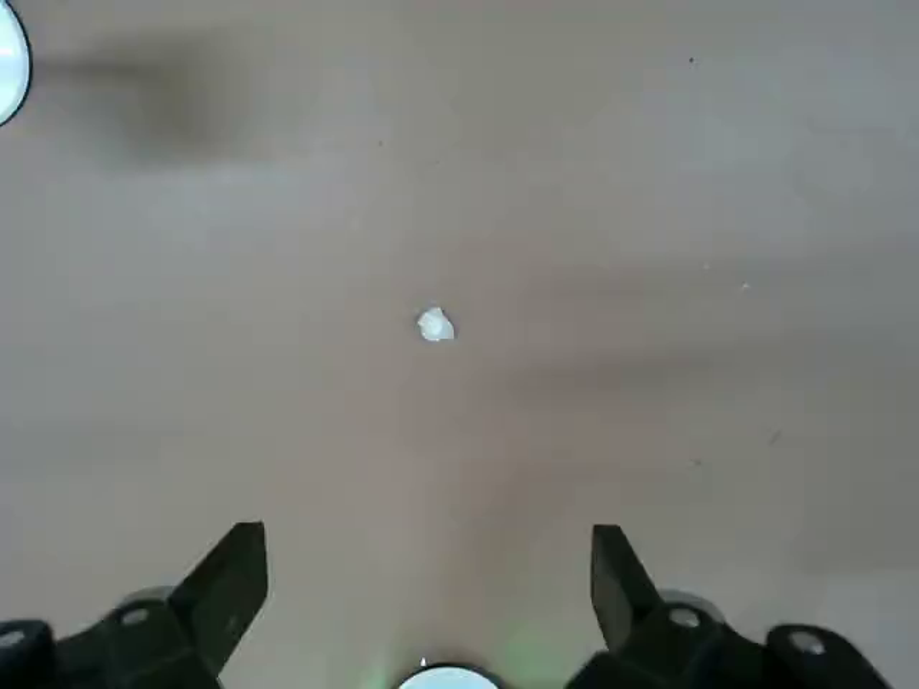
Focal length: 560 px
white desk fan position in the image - White desk fan not visible
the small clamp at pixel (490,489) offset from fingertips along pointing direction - Not visible
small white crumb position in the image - (437,325)
